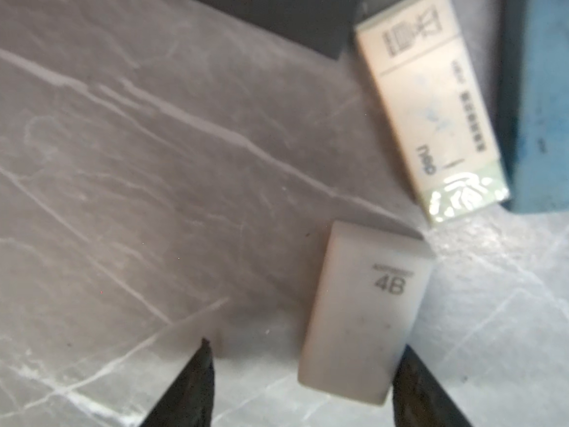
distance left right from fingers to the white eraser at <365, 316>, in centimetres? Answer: Right by 1.5 centimetres.
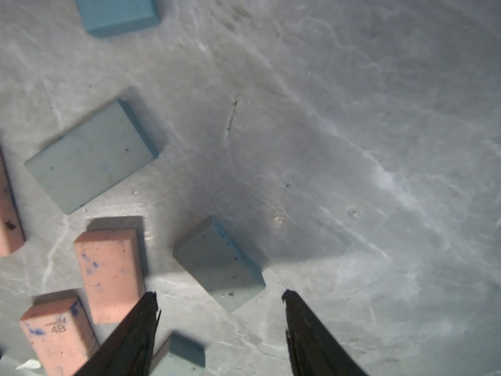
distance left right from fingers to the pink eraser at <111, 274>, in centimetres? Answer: Left by 5.2 centimetres.
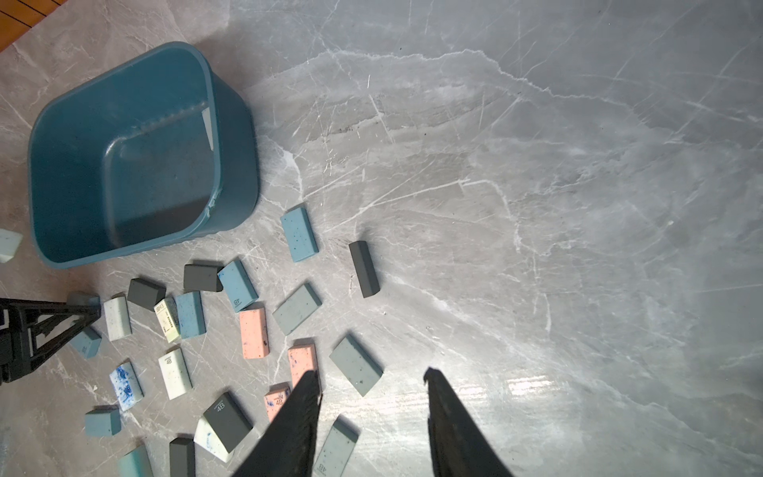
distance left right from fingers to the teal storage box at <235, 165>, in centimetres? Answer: Left by 12.4 centimetres.
